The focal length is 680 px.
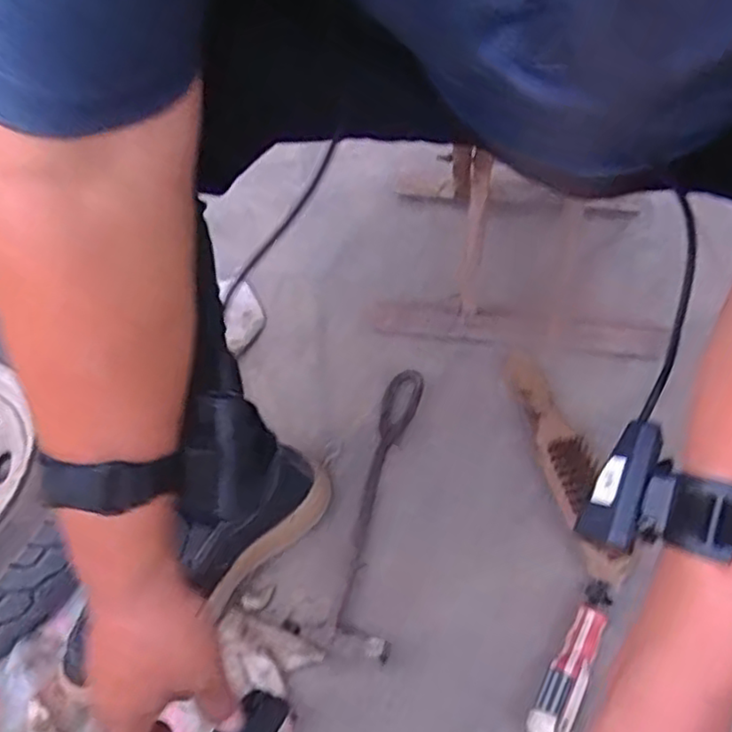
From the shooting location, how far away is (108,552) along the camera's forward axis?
1.119 ft

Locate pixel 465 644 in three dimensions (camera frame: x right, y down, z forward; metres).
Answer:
(0.085, 0.238, 0.579)

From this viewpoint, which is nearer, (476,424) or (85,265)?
(85,265)

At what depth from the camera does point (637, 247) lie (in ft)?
2.691

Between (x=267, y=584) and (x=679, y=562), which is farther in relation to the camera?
(x=267, y=584)

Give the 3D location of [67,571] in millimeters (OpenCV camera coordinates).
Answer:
(-253, 175, 577)

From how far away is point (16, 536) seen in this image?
1.838 feet

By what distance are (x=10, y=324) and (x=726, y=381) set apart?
31.9 cm

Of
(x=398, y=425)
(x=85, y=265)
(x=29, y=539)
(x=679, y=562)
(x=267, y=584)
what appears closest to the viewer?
(x=85, y=265)

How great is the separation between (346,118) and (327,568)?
0.389 meters

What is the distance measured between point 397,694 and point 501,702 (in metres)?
0.084

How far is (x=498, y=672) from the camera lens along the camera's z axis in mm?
562

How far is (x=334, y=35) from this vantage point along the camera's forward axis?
440 millimetres

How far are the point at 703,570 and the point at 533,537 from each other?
32.8 centimetres

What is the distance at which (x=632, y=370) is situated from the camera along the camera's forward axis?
746 mm

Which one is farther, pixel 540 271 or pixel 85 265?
pixel 540 271

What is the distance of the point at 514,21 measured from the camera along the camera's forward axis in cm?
22.6

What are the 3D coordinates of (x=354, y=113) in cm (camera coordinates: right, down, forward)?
(-0.8, -17.5, 46.8)

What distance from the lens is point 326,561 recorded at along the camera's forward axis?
0.626m

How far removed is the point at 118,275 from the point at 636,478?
27.4 cm

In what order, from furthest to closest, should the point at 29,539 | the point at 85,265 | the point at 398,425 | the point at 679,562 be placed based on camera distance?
the point at 398,425 → the point at 29,539 → the point at 679,562 → the point at 85,265

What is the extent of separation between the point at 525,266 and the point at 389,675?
431mm

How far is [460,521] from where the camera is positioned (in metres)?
0.652
